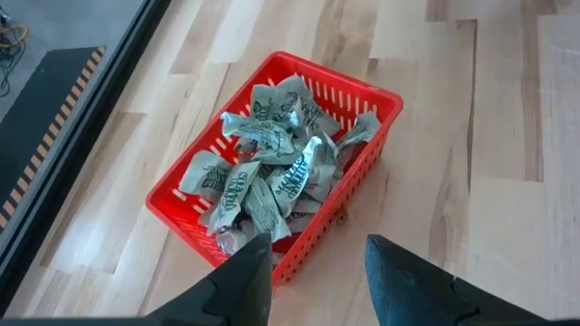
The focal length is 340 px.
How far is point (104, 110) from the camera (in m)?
0.36
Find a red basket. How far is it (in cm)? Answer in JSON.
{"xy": [344, 97], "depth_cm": 23.8}
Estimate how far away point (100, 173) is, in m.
0.33
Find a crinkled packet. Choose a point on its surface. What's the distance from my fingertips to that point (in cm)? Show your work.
Where the fingertips would meet: pixel (320, 248), depth ≈ 11.0 cm
Crinkled packet: pixel (204, 178), depth ≈ 23.3 cm
Forward = object depth − fingertip depth = 23.3 − 11.0 = 12.3 cm
Right of the fingertips ≈ -6.9 cm
Down from the fingertips ≈ -2.7 cm
Total distance = √(forward² + right² + down²) = √(12.3² + (-6.9)² + (-2.7)²) = 14.4 cm
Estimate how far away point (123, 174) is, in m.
0.32
